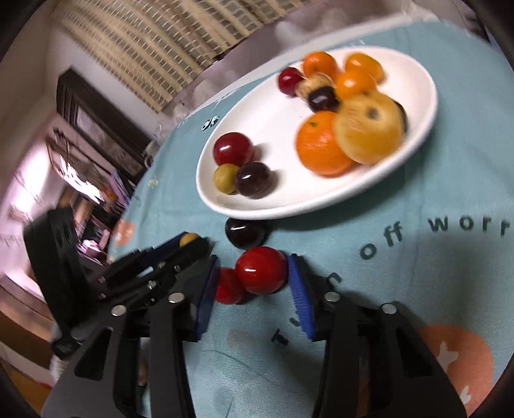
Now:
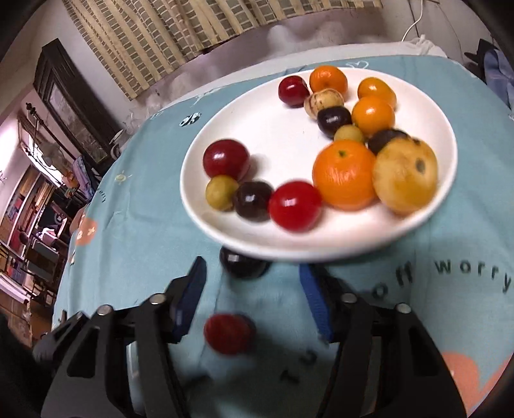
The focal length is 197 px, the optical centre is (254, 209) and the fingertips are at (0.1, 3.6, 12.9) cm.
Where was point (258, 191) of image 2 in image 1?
[255, 172]
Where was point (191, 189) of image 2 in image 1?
[205, 179]
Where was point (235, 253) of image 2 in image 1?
[237, 222]
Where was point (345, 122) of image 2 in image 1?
[333, 100]
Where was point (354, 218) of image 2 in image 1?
[338, 181]
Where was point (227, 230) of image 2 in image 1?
[231, 206]
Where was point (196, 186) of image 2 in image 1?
[210, 176]
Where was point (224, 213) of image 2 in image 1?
[230, 194]
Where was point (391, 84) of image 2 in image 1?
[377, 55]
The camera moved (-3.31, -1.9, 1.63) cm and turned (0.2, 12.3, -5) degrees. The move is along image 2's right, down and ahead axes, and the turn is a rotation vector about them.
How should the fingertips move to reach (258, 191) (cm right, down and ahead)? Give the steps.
Match in image 1: (255, 172)
Lens distortion: small
Corrected for the turn = (255, 172) rotated by (-0.2, -12.3, 5) degrees = (215, 170)
Parallax in x = 215 - 258 = -43 px
Pixels from centre = 215 - 254 = -39 px
Depth = (focal length * move right - pixels from centre * move ahead) / parallax = (197 * (-3.31) - (-39) * 1.63) / (-43) = (-652.07 - (-63.57)) / (-43) = -588.5 / (-43) = 13.7 cm
Right of the camera = (x - centre x) * depth / focal length = (258 - 254) * 13.7 / 197 = 0.3 cm
Down from the camera = (y - centre y) * depth / focal length = (191 - 209) * 13.7 / 197 = -1.3 cm
From the fingertips = (right, down, depth) - fingertips = (0.3, -1.3, 13.7) - (0.1, 3.6, 12.9) = (0.2, -4.9, 0.8) cm
If I closed now, would that point be between the fingertips? no
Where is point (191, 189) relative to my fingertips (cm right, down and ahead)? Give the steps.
Match in image 1: (205, 179)
Lens distortion: small
Corrected for the turn = (205, 179) rotated by (-0.2, -12.3, 5) degrees = (160, 171)
Parallax in x = 160 - 191 = -31 px
Pixels from centre = 160 - 254 = -94 px
Depth = (focal length * move right - pixels from centre * move ahead) / parallax = (197 * (-3.31) - (-94) * 1.63) / (-31) = (-652.07 - (-153.22)) / (-31) = -498.85 / (-31) = 16.1 cm
Right of the camera ~ -5.3 cm
Down from the camera ~ -1.7 cm
From the fingertips = (right, down, depth) - fingertips = (-5.3, -1.7, 16.1) - (0.1, 3.6, 12.9) = (-5.4, -5.3, 3.2) cm
If I closed now, would that point be between the fingertips? no
